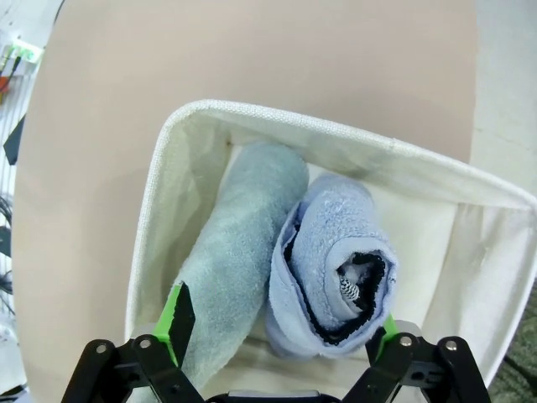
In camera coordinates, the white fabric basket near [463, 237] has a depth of 25.6 centimeters.
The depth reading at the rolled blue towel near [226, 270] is 19.0 centimeters.
